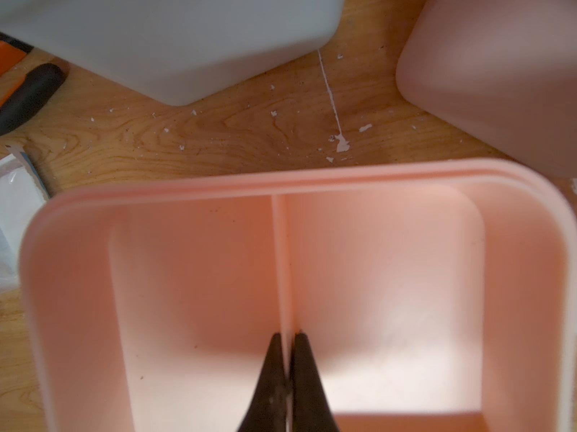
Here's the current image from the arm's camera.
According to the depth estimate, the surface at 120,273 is 11 cm from the camera.
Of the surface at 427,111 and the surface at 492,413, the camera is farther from the surface at 427,111.
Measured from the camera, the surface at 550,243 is 7 cm away.
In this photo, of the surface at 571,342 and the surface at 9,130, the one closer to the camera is the surface at 571,342.
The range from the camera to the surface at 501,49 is 9 cm.
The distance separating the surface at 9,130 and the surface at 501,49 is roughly 33 cm.
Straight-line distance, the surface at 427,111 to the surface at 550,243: 14 cm.
